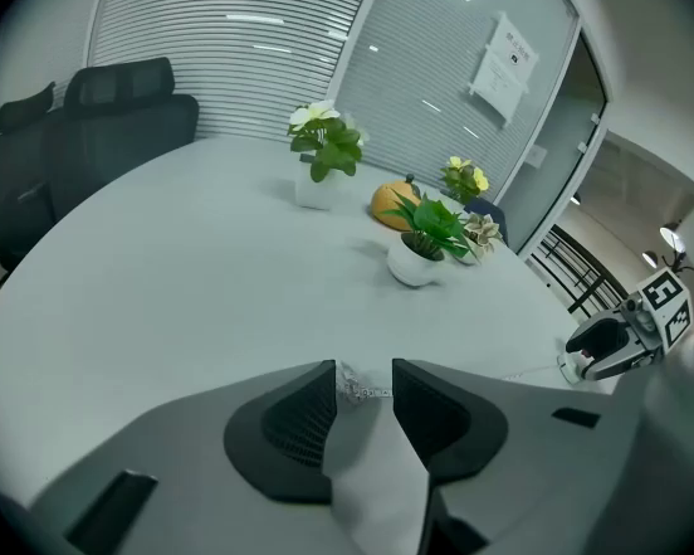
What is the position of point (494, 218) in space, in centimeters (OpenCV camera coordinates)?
(74.6, -29.6, 77.8)

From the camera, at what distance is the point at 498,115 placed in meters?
0.584

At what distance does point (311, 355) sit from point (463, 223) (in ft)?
0.946

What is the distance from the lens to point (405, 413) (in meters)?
0.082

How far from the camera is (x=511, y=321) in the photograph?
21.2 cm

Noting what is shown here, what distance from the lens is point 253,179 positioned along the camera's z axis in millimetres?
303

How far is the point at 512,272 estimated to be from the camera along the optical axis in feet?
1.142

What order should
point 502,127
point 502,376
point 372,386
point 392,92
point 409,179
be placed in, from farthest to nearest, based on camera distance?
point 502,127 > point 392,92 > point 409,179 > point 502,376 > point 372,386

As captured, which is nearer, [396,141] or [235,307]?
[235,307]

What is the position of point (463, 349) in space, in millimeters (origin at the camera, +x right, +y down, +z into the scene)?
(109, 70, 157)

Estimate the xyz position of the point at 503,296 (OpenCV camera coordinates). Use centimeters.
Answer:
(25.7, 3.4, 25.7)

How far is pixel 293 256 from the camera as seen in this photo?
18.8 cm

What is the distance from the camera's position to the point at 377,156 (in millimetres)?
715

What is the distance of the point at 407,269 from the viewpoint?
0.598ft

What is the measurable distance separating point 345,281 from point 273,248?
0.081m

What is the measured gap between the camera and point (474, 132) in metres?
0.658

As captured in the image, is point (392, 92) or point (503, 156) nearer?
point (392, 92)

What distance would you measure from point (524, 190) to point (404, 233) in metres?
2.113

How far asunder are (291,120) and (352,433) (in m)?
0.311

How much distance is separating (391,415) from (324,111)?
302mm

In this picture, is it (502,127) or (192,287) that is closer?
(192,287)

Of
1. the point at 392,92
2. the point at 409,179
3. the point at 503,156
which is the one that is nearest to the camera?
the point at 409,179

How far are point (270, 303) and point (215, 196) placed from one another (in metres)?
0.203
